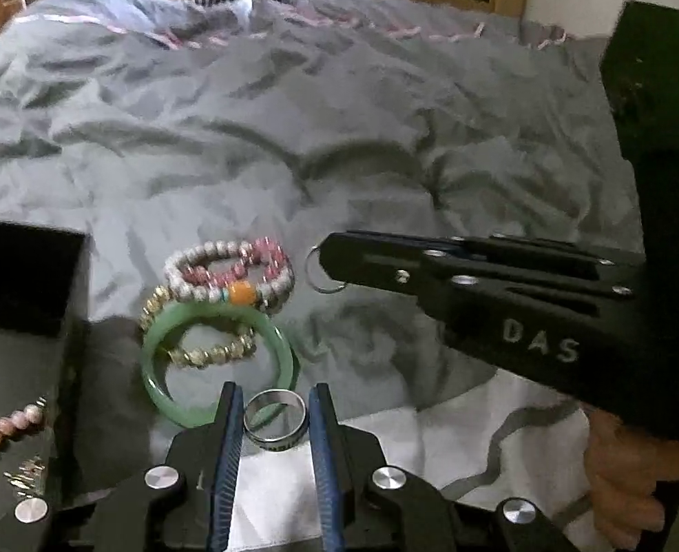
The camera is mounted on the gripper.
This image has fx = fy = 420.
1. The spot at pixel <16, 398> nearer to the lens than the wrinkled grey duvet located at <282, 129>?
yep
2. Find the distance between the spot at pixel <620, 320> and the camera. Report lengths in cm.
8.8 cm
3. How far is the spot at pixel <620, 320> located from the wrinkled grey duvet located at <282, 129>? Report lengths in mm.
295 mm
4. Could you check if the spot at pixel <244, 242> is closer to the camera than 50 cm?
yep
